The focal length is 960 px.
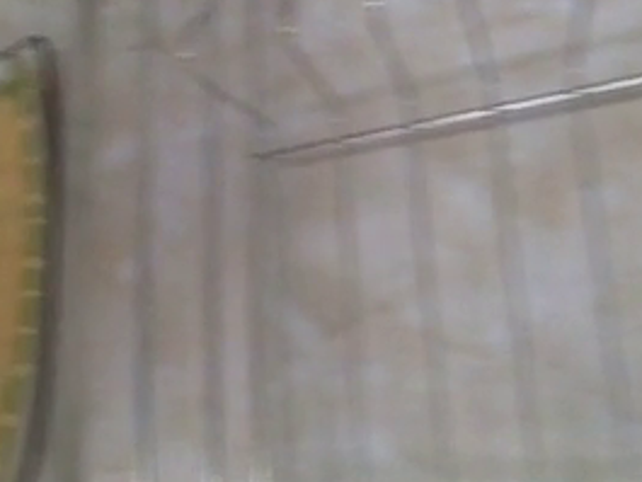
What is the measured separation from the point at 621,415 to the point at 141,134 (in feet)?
0.806

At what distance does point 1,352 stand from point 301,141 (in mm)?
169

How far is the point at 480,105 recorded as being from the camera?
0.364 metres

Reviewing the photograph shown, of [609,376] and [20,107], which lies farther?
[20,107]

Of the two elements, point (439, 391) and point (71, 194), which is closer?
point (439, 391)

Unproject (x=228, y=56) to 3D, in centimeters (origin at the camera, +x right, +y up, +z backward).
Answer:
(-4.2, 8.4, -42.9)

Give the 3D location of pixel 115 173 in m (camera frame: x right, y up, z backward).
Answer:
(-0.098, 0.033, -0.451)

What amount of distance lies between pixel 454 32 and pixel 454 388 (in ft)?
0.451

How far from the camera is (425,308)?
363 millimetres

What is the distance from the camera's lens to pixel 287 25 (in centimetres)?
41.6

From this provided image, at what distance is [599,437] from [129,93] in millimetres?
264

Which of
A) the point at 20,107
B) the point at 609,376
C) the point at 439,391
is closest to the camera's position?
the point at 609,376

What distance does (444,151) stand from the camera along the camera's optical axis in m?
0.369

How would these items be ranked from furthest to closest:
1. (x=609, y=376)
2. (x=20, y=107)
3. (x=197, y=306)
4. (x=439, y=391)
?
(x=20, y=107)
(x=197, y=306)
(x=439, y=391)
(x=609, y=376)

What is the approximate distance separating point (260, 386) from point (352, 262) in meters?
0.063

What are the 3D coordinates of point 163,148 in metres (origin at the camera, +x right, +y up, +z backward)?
(-0.073, 0.043, -0.439)

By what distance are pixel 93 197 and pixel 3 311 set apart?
66mm

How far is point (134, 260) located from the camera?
0.436m

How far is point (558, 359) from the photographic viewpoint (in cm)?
33.6

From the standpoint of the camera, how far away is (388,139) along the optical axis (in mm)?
382

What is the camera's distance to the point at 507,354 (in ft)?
1.132

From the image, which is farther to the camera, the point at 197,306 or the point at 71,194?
the point at 71,194

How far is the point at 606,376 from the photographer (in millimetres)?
327
